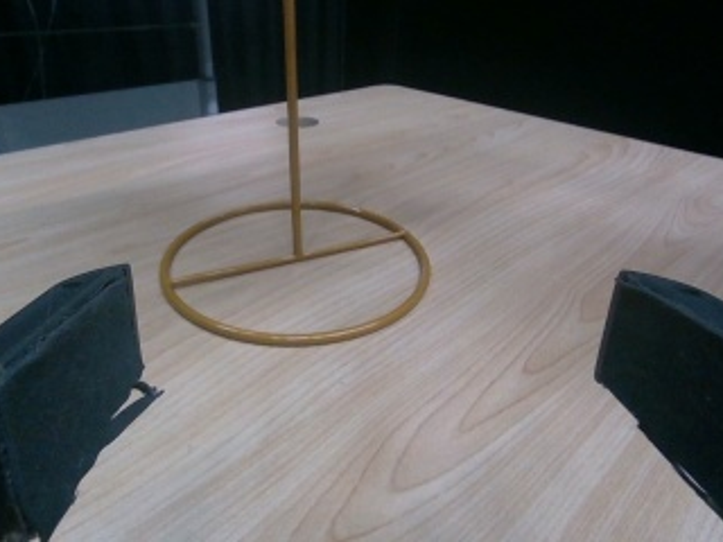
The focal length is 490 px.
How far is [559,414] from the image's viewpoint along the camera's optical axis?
0.21 meters

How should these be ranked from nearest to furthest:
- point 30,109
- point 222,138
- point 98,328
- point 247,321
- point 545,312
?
point 98,328 < point 247,321 < point 545,312 < point 222,138 < point 30,109

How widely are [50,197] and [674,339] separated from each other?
41.0 centimetres

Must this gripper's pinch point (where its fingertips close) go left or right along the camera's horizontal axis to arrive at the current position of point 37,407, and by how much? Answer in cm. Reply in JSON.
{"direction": "left", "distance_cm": 4.1}

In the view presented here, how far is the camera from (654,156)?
0.51 meters

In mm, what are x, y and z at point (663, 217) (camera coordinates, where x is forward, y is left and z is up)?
(383, -224, 40)

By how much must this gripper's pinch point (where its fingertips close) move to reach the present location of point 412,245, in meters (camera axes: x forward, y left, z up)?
(0.205, -0.031, 0.024)

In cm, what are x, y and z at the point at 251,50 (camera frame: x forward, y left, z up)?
(230.5, 52.7, 105.3)

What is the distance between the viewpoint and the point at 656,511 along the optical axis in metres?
0.17

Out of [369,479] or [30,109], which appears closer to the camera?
[369,479]

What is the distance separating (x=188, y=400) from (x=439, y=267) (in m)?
0.17

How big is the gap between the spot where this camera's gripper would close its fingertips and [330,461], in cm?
9.1

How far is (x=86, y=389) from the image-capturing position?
6.9 cm

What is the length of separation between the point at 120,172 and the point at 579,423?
1.281ft

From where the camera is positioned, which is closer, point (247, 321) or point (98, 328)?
point (98, 328)

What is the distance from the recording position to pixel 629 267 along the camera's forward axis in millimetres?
315

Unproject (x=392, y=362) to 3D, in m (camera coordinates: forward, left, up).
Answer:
(0.227, -0.013, -0.042)

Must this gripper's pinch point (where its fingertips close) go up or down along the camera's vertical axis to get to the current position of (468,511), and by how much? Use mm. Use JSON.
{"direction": "down", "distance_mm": 73}

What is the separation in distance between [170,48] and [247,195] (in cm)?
182.4

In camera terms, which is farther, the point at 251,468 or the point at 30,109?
the point at 30,109

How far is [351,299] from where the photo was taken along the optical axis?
0.880 ft

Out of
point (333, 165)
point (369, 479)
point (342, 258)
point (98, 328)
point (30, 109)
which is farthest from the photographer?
point (30, 109)

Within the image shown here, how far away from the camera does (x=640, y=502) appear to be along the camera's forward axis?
175 millimetres

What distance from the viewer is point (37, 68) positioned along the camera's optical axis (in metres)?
1.55

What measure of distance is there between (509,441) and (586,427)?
0.03 m

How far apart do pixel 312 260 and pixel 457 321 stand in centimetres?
9.6

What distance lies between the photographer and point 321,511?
0.16 meters
